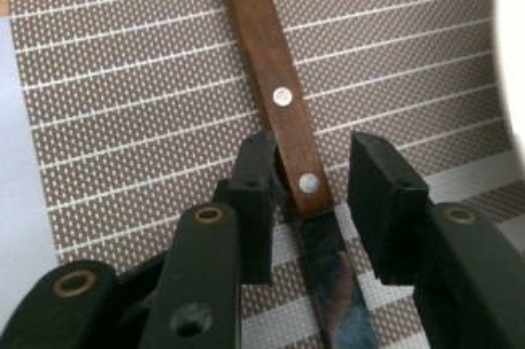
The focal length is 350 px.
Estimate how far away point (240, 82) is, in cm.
11.8
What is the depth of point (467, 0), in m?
0.136
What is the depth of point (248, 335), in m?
0.102
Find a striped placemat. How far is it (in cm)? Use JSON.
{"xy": [142, 113], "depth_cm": 11.2}
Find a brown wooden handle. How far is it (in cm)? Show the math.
Location: (252, 10)
Opposite edges: (254, 92), (296, 79)
Size in pixels = sqrt((296 - 254)^2 + (92 - 79)^2) = 44 px
Real size ≈ 1.2 cm
Distance = focal length * real size / size in pixels = 350 * 1.2 / 44 = 9.5 cm
